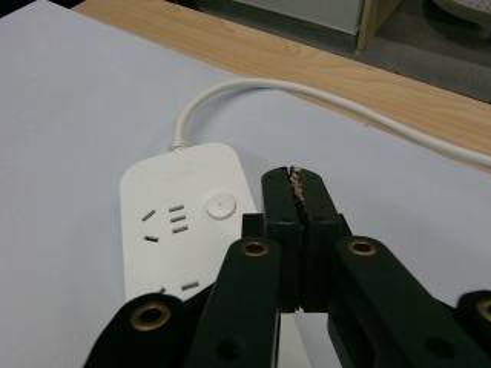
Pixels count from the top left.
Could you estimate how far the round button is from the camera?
16.7 cm
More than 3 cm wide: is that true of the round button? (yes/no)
no
